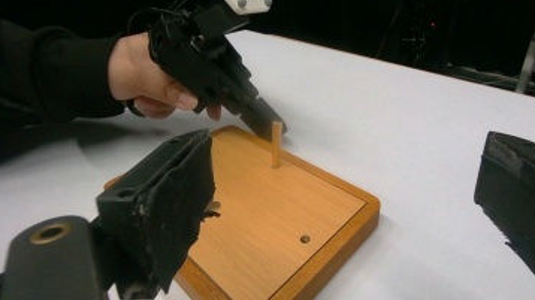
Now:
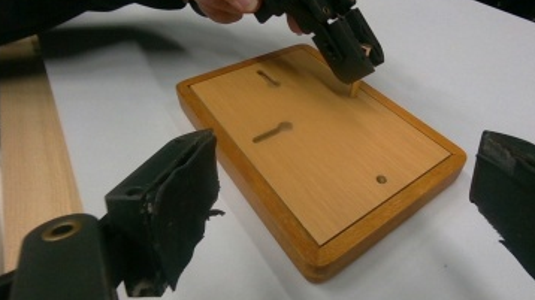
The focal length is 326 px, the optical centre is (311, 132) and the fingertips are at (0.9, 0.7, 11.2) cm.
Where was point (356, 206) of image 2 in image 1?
[283, 269]
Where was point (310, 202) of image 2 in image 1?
[239, 275]
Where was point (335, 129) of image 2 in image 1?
[260, 199]
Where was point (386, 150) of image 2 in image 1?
[307, 210]
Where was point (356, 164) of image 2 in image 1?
[281, 230]
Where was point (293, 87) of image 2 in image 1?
[221, 167]
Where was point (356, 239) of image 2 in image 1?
out of view
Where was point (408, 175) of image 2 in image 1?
[329, 230]
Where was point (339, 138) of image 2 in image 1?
[265, 207]
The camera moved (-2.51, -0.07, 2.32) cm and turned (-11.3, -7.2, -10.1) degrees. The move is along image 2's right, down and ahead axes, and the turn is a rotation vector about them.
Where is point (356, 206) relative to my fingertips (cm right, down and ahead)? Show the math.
Same point in image 1: (283, 269)
Lens distortion: small
With the camera's turn undone = (283, 269) rotated by (11.3, 7.2, 10.1) degrees = (308, 195)
Disparity in x = 308 - 356 = -48 px
Pixels from centre = 308 - 311 = -3 px
Depth = (focal length * move right - pixels from centre * move ahead) / disparity = (326 * (-2.51) - (-3) * 2.32) / (-48) = (-818.26 - (-6.96)) / (-48) = -811.3 / (-48) = 16.9 cm
Right of the camera = (x - centre x) * depth / focal length = (356 - 311) * 16.9 / 326 = 2.3 cm
Down from the camera = (y - centre y) * depth / focal length = (206 - 132) * 16.9 / 326 = 3.8 cm
From the fingertips = (right, down, depth) - fingertips = (2.3, 3.8, 16.9) - (0.9, 0.7, 11.2) = (1.4, 3.1, 5.7) cm
Is that point where the fingertips would close? no
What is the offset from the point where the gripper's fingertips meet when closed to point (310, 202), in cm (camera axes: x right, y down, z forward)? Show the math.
Same point in image 1: (239, 275)
Lens distortion: small
With the camera's turn undone = (239, 275) rotated by (11.3, 7.2, 10.1) degrees = (267, 192)
Disparity in x = 267 - 310 = -43 px
Pixels from centre = 267 - 311 = -44 px
Depth = (focal length * move right - pixels from centre * move ahead) / disparity = (326 * (-2.51) - (-44) * 2.32) / (-43) = (-818.26 - (-102.08)) / (-43) = -716.18 / (-43) = 16.7 cm
Right of the camera = (x - centre x) * depth / focal length = (310 - 311) * 16.7 / 326 = -0.1 cm
Down from the camera = (y - centre y) * depth / focal length = (202 - 132) * 16.7 / 326 = 3.6 cm
From the fingertips = (right, down, depth) - fingertips = (-0.1, 3.6, 16.7) - (0.9, 0.7, 11.2) = (-1.0, 2.9, 5.5) cm
Is that point where the fingertips would close? no
